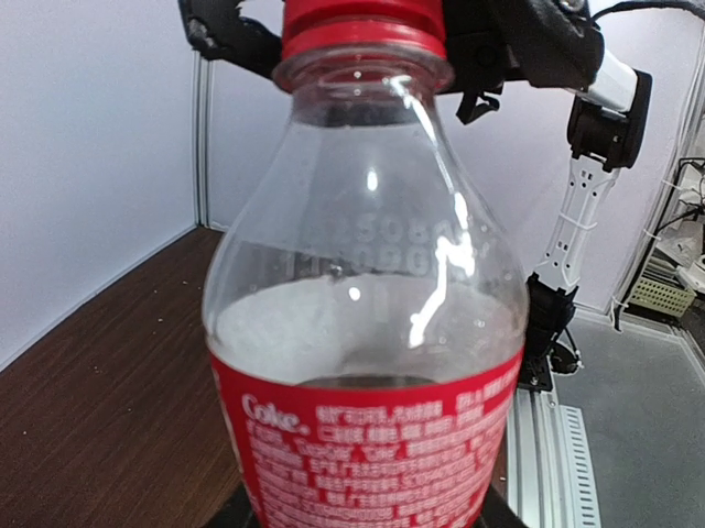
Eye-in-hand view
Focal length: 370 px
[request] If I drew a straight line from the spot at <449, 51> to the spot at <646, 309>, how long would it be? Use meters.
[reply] 1.004m
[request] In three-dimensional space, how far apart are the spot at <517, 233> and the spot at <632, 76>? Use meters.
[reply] 0.443m
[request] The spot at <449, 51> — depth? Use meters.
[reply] 0.105m
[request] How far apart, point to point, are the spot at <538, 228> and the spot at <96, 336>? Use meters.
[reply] 0.829m
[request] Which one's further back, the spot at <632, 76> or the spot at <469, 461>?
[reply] the spot at <632, 76>
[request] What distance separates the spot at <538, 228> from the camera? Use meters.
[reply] 0.697m
